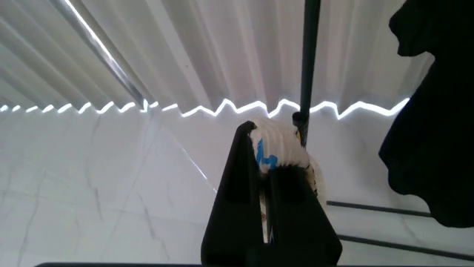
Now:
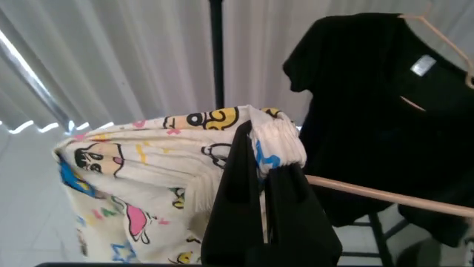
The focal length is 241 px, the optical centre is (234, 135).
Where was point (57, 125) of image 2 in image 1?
[134, 104]
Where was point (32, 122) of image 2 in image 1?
[112, 103]
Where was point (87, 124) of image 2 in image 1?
[157, 103]
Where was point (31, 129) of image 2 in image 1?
[113, 109]
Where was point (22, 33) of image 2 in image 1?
[99, 17]
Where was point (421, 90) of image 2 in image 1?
out of view
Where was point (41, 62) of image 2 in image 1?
[116, 45]
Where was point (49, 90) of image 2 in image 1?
[125, 72]
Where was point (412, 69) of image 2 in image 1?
out of view
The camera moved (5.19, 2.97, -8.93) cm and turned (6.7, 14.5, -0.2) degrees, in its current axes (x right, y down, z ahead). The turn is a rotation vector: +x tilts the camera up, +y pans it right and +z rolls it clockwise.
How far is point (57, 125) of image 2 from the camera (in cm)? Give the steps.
Match in image 1: (134, 104)
Lens distortion: small
With the camera's turn undone = (134, 104) rotated by (-6.7, -14.5, 0.2) degrees = (54, 129)
Disparity in y = 129 - 125 = 4 px, too small to triangulate
Estimated depth ≈ 151.6 cm
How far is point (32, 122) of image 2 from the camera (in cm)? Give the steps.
Match in image 1: (112, 103)
Lens distortion: small
With the camera's turn undone = (112, 103) rotated by (-6.7, -14.5, 0.2) degrees = (24, 128)
Disparity in x = 24 - 32 = -8 px, too small to triangulate
Estimated depth ≈ 151.6 cm
